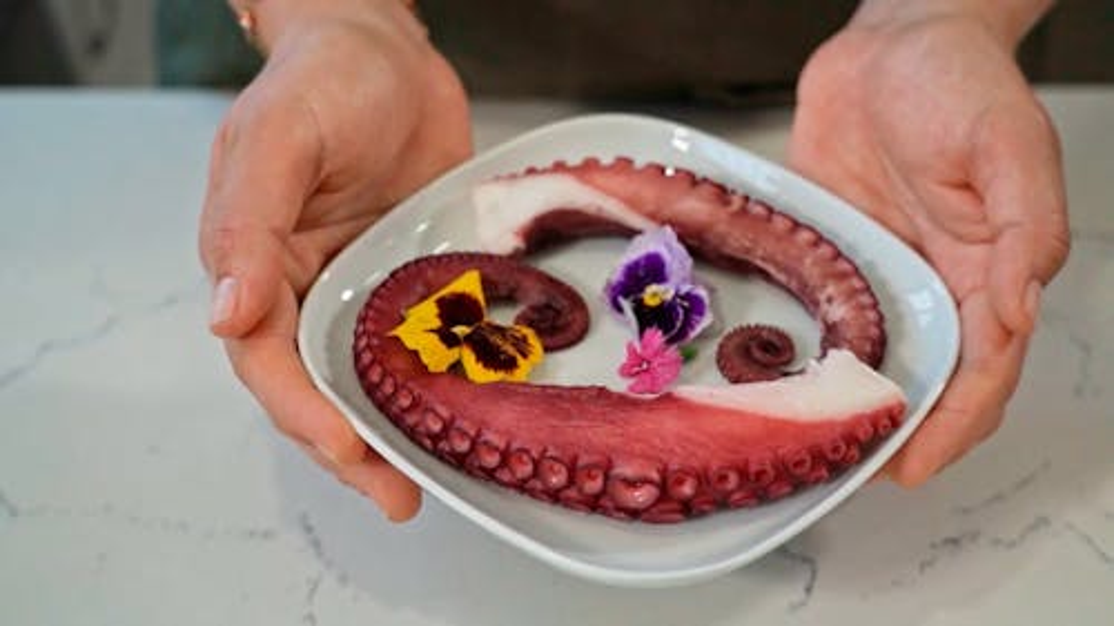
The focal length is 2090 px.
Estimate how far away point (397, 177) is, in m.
0.668
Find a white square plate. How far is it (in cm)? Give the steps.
Pixel: (580, 366)
Edge pixels: (299, 335), (954, 353)
Size in the image = sqrt((954 - 299)^2 + (353 - 335)^2) = 655 px
Real size ≈ 19.0 cm
Depth = focal length * real size / size in the image = 2090 * 19.0 / 655 = 60.6 cm
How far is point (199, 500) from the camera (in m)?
0.628
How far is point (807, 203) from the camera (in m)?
0.644
